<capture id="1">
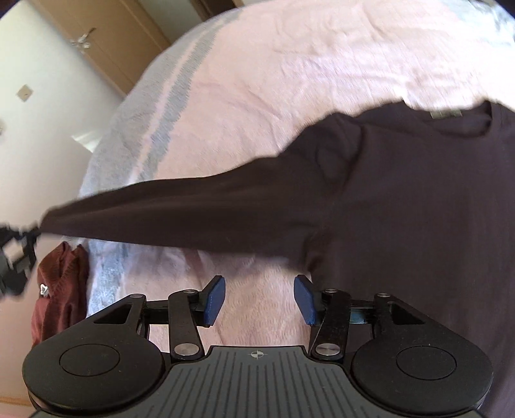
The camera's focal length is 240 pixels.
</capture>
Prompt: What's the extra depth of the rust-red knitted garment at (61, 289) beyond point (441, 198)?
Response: Roughly 92 mm.

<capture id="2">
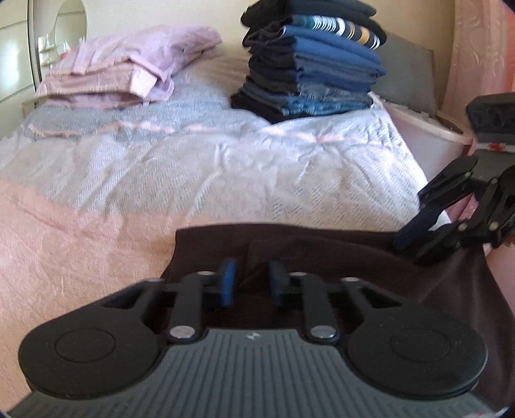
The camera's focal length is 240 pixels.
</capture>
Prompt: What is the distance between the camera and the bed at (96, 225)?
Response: 267 mm from the camera.

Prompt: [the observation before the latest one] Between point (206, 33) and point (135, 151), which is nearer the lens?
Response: It's point (135, 151).

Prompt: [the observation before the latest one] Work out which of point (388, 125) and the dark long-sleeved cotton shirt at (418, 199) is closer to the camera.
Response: Looks like the dark long-sleeved cotton shirt at (418, 199).

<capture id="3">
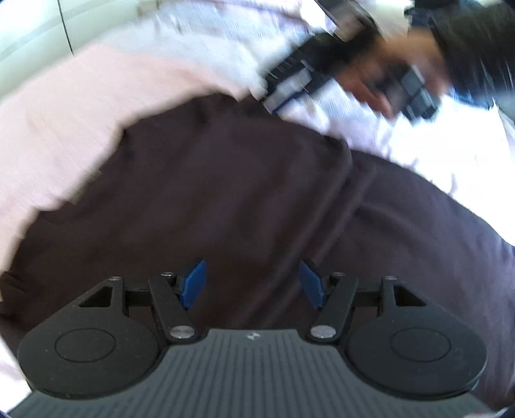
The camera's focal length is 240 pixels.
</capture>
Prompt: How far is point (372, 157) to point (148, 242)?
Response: roughly 250 mm

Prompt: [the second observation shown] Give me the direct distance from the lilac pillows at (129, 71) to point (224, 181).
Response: Straight line: 511 mm.

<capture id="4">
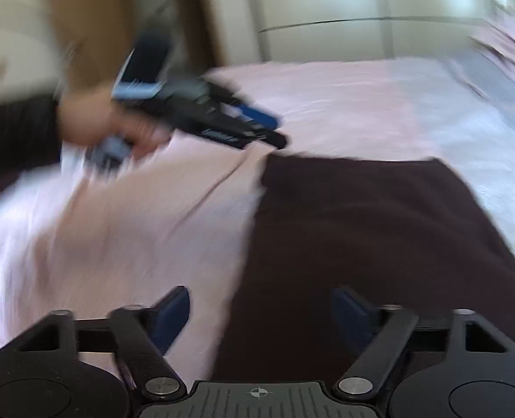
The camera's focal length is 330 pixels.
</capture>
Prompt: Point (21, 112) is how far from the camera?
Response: Approximately 265 mm.

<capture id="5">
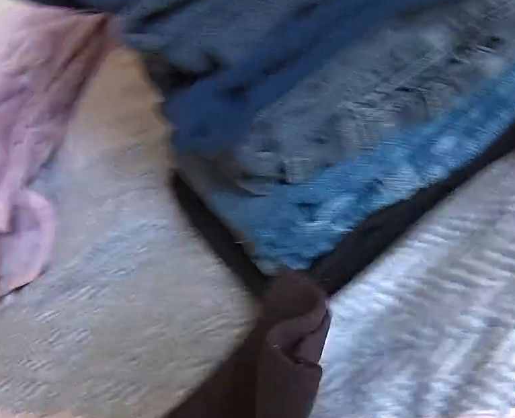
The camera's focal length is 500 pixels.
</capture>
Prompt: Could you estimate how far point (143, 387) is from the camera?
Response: Roughly 273 mm from the viewpoint.

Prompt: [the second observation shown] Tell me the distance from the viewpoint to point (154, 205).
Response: The camera is 275 mm from point (154, 205).

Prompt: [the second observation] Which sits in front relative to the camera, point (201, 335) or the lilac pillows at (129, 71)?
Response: The nearer one is point (201, 335).

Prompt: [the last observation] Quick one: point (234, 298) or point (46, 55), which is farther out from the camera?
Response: I think point (46, 55).

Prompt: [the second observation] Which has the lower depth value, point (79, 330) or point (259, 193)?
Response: Point (79, 330) is in front.

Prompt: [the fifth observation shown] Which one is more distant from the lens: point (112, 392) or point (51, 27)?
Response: Point (51, 27), by depth.

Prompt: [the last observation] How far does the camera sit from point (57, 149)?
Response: I'd say 457 mm.

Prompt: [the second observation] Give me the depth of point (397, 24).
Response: Roughly 726 mm.

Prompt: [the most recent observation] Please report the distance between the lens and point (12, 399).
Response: 353 mm, roughly.

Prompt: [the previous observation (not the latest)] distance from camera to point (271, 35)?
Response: Point (271, 35) sits about 2257 mm away.

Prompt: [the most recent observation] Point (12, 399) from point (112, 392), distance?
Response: Just about 136 mm.

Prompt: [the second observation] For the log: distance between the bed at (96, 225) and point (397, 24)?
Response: Somewhere around 1321 mm.

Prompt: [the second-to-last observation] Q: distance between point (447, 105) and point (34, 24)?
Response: Looks like 2411 mm.

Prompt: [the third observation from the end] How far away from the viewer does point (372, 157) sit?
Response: 249 mm.

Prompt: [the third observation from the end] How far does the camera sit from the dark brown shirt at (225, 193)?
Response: Roughly 220 mm.

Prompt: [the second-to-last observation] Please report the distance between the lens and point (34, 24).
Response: Close to 1590 mm.

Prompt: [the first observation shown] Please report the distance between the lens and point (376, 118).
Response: That's 274 mm.

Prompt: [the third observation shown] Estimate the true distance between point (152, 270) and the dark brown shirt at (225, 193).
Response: It's about 95 mm.

